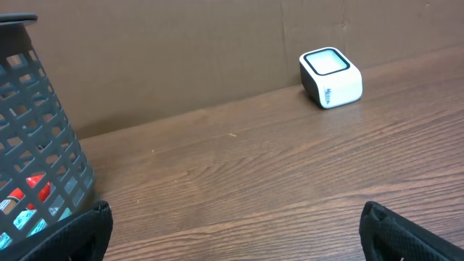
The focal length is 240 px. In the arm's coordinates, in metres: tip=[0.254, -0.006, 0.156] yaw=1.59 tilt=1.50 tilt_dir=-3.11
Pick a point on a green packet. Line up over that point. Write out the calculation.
Green packet: at (26, 214)
Where the gripper would land: below the picture
Error right in the picture ≈ -0.244 m
Error up in the picture ≈ 0.107 m
Picture right, in the arm's axes = (cos(yaw), sin(yaw)) = (cos(1.59), sin(1.59)) = (-0.019, 1.000)
Picture up, in the arm's axes = (-sin(yaw), cos(yaw)) = (-1.000, -0.019)
Move = error right · picture right + error up · picture up = -0.244 · (-0.019, 1.000) + 0.107 · (-1.000, -0.019) = (-0.102, -0.246) m
Goal = tip + move = (0.254, -0.006) + (-0.102, -0.246) = (0.152, -0.252) m
Distance to move = √((-0.102)² + (-0.246)²) = 0.266 m
Lined up already (within 0.02 m)? 0.266 ≥ 0.02, so no
